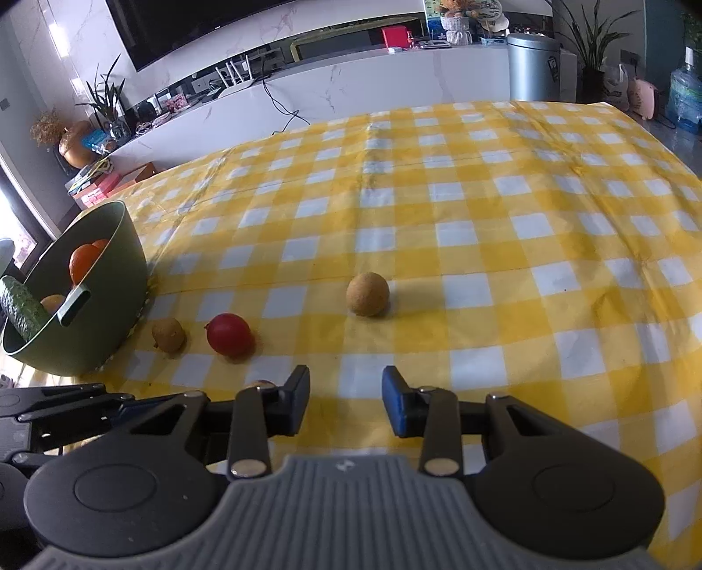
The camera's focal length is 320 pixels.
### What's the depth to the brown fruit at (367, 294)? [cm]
19.5 cm

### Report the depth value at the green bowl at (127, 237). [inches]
9.2 in

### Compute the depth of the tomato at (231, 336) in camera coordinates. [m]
0.200 m

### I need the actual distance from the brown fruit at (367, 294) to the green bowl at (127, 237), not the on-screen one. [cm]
20.8 cm

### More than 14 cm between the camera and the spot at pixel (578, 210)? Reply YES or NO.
YES

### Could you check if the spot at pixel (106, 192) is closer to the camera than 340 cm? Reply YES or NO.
YES

